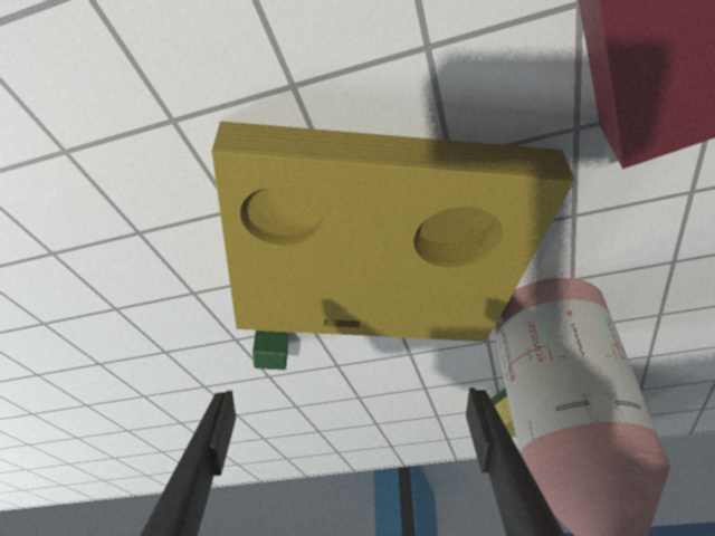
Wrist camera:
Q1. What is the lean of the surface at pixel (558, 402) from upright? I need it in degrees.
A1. 0

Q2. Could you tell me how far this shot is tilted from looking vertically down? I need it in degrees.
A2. 50

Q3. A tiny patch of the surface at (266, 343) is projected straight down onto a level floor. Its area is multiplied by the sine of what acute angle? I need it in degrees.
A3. 0

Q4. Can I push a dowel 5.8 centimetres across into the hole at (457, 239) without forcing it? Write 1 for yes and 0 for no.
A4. 0

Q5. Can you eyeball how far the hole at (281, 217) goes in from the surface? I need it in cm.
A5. 0.6

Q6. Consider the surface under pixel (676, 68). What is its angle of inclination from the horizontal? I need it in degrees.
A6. 0

